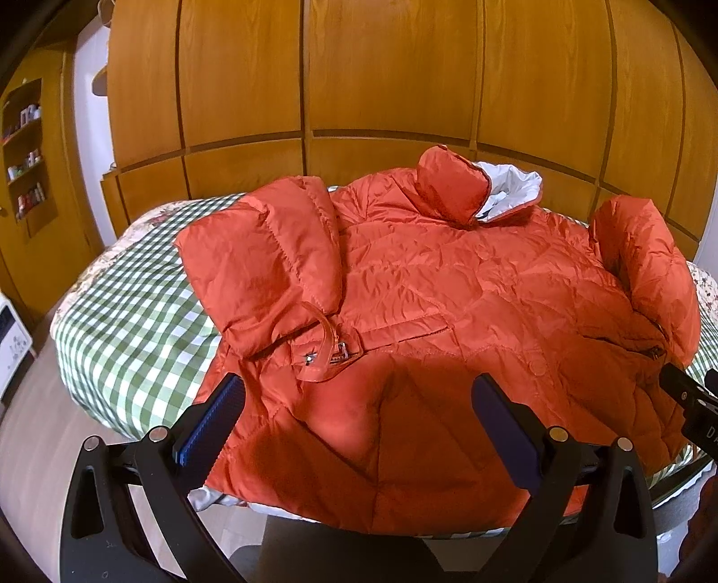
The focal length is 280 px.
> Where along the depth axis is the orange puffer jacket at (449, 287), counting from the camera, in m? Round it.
Its depth is about 0.30m.
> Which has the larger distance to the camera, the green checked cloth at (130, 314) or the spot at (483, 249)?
The spot at (483, 249).
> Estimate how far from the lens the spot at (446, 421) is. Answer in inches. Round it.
About 6in from the camera.
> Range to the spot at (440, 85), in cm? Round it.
The camera is 45cm from the spot at (440, 85).
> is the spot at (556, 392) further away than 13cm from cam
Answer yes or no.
yes
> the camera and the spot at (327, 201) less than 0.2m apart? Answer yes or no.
no
